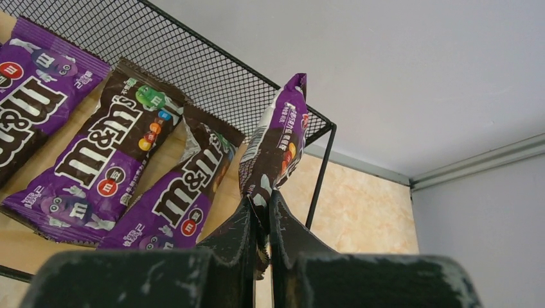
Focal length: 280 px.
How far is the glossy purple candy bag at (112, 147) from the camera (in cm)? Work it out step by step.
True span ≈ 12.7 cm
Endpoints: (40, 234), (166, 84)
Apparent span = sqrt((166 - 40)^2 + (234 - 84)^2) = 196 px
Distance from the camera = focal length * true span / apparent span = 280 * 12.7 / 196 = 18.1 cm
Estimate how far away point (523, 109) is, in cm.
43.9
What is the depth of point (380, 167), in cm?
62.4
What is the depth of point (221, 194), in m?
0.228
